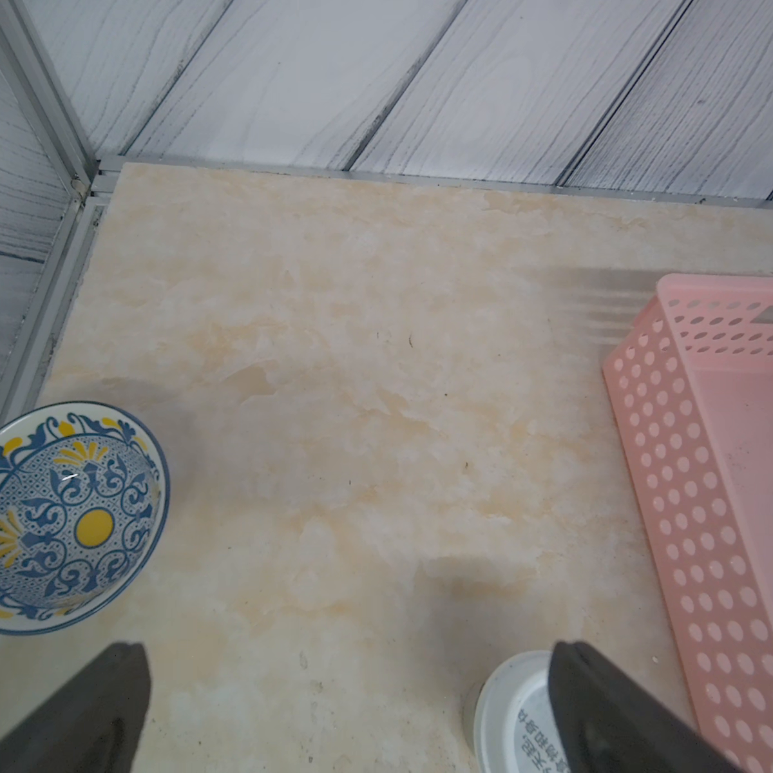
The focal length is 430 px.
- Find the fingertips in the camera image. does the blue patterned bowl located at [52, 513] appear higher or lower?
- Higher.
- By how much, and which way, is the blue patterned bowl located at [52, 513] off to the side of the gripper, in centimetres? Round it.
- Left by 18 centimetres.
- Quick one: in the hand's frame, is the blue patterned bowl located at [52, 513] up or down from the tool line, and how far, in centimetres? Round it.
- Down by 9 centimetres.
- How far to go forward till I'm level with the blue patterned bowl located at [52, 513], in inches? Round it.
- 6 inches.
